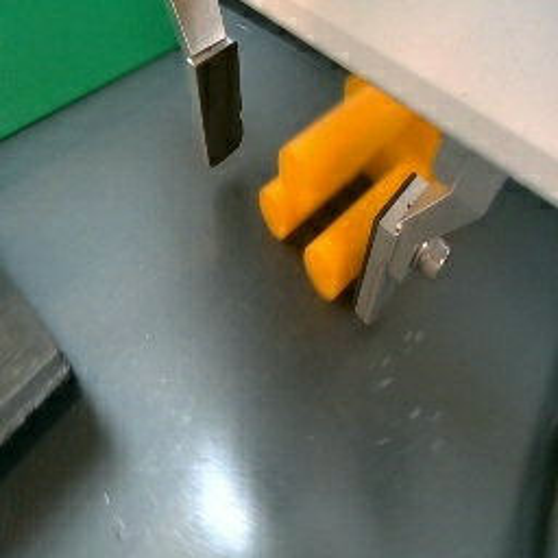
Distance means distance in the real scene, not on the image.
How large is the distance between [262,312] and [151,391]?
0.048 metres

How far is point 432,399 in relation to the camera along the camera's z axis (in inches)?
4.90

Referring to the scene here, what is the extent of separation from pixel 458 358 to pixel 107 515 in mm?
131

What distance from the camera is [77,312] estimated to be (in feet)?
0.451

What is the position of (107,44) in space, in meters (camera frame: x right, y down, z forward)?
(-0.100, -0.107, 0.205)

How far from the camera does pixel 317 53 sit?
24.1 cm

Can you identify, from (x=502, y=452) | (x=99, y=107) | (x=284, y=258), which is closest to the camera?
(x=502, y=452)

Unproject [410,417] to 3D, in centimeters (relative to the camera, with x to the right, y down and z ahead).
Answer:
(5.0, 3.7, 12.1)

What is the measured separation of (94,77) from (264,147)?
11.3 cm

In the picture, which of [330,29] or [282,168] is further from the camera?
[282,168]

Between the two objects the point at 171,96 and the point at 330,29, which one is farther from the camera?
the point at 171,96

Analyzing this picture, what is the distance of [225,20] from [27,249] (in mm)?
192

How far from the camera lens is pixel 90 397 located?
0.398ft

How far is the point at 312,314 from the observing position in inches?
5.52

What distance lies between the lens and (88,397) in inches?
4.78

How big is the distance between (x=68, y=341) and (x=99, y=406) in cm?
2.7

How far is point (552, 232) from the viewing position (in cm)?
16.5

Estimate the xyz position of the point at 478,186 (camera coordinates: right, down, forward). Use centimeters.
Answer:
(5.2, -1.8, 8.6)

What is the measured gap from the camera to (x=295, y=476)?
11.1 cm

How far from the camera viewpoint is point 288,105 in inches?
8.25

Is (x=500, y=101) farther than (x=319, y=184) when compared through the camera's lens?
No

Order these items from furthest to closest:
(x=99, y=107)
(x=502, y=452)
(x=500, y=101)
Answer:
(x=99, y=107), (x=502, y=452), (x=500, y=101)

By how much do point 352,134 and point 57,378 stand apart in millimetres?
108
